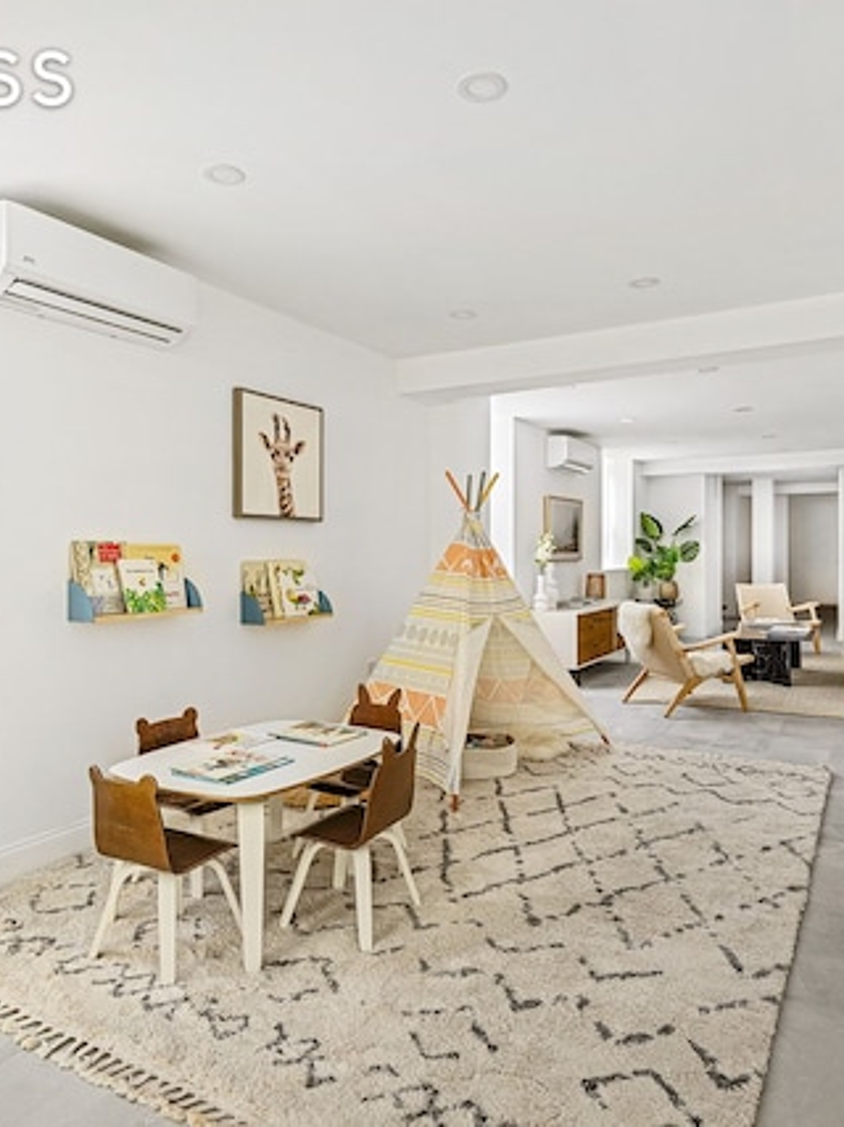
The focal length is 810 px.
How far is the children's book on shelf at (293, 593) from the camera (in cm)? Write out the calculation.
Endpoints: (293, 559), (293, 619)
True size: about 30.5 cm
Apparent size = 619 - 559 = 60 px
Depth = focal length * true size / apparent size = 810 * 30.5 / 60 = 411.8 cm
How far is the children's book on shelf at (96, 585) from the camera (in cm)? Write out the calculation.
Endpoints: (89, 540), (93, 621)
True size: about 32.2 cm
Apparent size = sqrt((93 - 89)^2 + (621 - 540)^2) = 81 px
Depth = focal length * true size / apparent size = 810 * 32.2 / 81 = 322.0 cm
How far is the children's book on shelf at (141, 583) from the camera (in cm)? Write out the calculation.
Endpoints: (141, 558), (141, 615)
True size: about 23.1 cm
Apparent size = 615 - 558 = 57 px
Depth = focal length * true size / apparent size = 810 * 23.1 / 57 = 328.3 cm
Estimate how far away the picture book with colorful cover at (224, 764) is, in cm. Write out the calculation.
Endpoints: (171, 770), (292, 763)
True size: about 38.6 cm
Apparent size = sqrt((292 - 171)^2 + (770 - 763)^2) = 121 px
Depth = focal length * true size / apparent size = 810 * 38.6 / 121 = 258.4 cm
